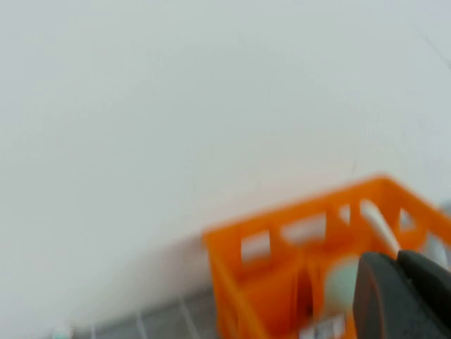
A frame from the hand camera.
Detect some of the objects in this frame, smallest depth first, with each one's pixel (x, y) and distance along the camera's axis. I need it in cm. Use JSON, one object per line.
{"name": "pale green plastic object", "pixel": [340, 284], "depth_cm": 37.7}
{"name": "orange plastic basket", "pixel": [269, 270], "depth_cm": 46.2}

